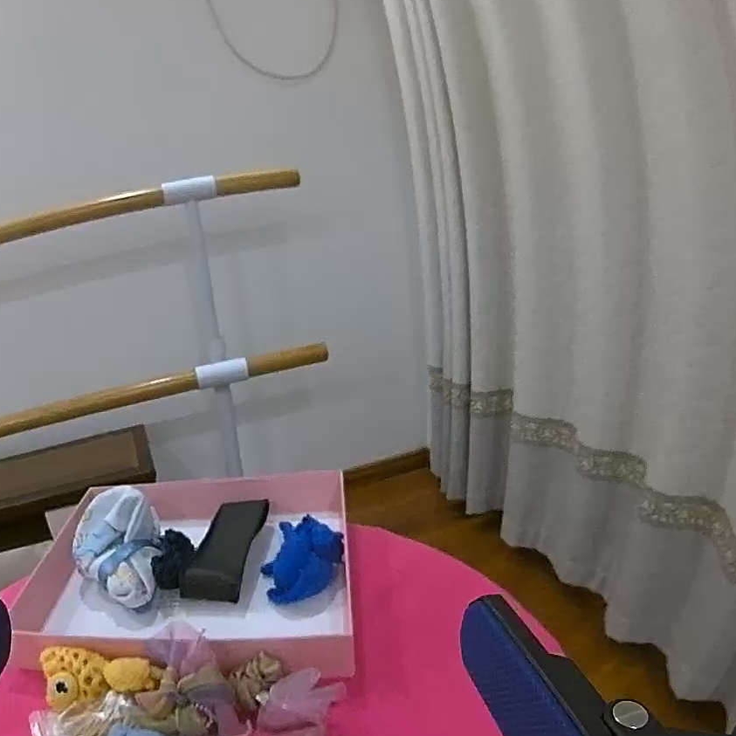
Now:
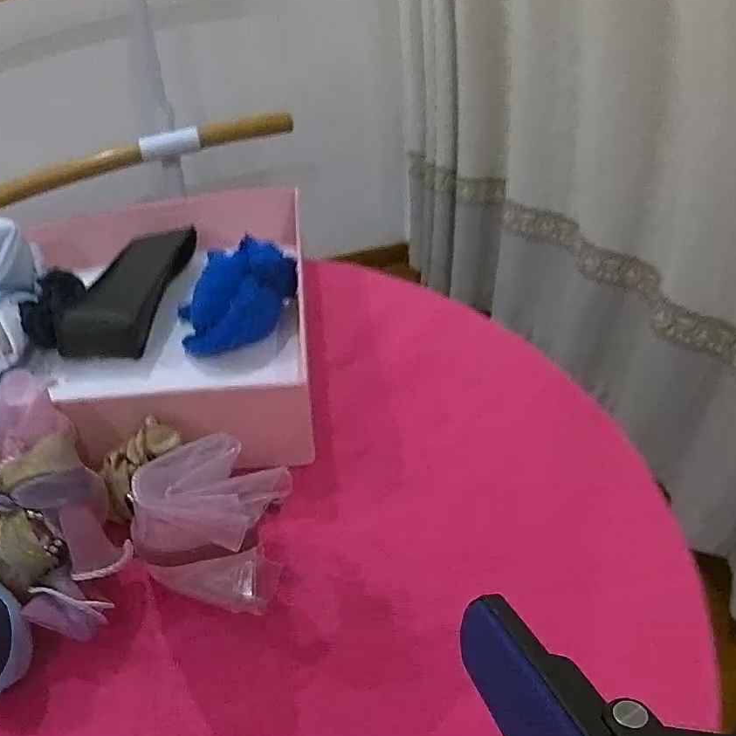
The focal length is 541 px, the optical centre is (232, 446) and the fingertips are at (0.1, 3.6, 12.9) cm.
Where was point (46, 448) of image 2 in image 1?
[206, 670]
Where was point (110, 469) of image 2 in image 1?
[235, 680]
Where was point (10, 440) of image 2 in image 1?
[186, 665]
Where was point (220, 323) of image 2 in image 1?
[294, 585]
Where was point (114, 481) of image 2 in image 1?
[239, 687]
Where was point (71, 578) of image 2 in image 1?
out of view
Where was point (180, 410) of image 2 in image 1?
[278, 648]
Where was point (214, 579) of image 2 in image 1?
out of view
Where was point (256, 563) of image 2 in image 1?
[322, 732]
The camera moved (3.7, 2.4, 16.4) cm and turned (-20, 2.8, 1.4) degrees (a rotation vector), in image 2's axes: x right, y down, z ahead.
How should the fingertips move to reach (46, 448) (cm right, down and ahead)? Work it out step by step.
In image 1: (206, 670)
Lens distortion: small
With the camera's turn undone = (206, 670) rotated by (20, -2.8, -1.4) degrees = (185, 471)
Parallax in x = 185 - 46 = 139 px
Pixels from centre = 185 - 232 = -47 px
Depth = (focal length · move right - pixels from centre · move ahead) / parallax = (541 · 3.7 - (-47) · 16.4) / 139 = (2001.7 - (-770.8)) / 139 = 2772.5 / 139 = 19.9 cm
Right of the camera ≈ -7.1 cm
Down from the camera ≈ 0.1 cm
From the fingertips = (right, down, depth) - fingertips = (-7.1, 0.1, 19.9) - (0.1, 3.6, 12.9) = (-7.2, -3.5, 7.0) cm
Would closing now pinch that exact spot? no
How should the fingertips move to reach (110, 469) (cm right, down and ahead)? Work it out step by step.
In image 1: (235, 680)
Lens distortion: large, but it has little effect on this depth
With the camera's turn undone = (235, 680) rotated by (20, -2.8, -1.4) degrees = (212, 478)
Parallax in x = 212 - 110 = 102 px
Pixels from centre = 212 - 232 = -20 px
Depth = (focal length · move right - pixels from centre · move ahead) / parallax = (541 · 3.7 - (-20) · 16.4) / 102 = (2001.7 - (-328)) / 102 = 2329.7 / 102 = 22.8 cm
Right of the camera = (x - centre x) · depth / focal length = (110 - 232) · 22.8 / 541 = -5.1 cm
Down from the camera = (y - centre y) · depth / focal length = (469 - 446) · 22.8 / 541 = 1.0 cm
From the fingertips = (right, down, depth) - fingertips = (-5.1, 1.0, 22.8) - (0.1, 3.6, 12.9) = (-5.2, -2.6, 9.9) cm
Would closing now pinch that exact spot? no
